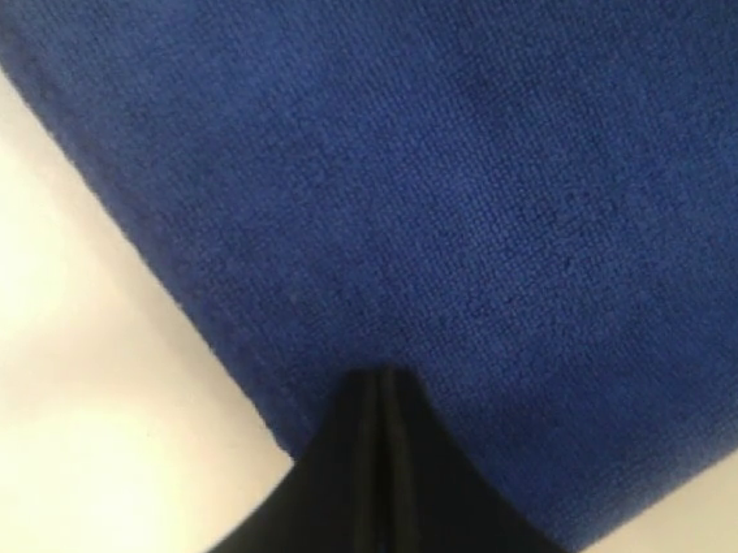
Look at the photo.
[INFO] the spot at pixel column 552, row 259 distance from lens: 11.5 centimeters
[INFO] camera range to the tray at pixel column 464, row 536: Can't see any tray
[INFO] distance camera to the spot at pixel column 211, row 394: 12.7 centimeters
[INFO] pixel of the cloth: column 477, row 159
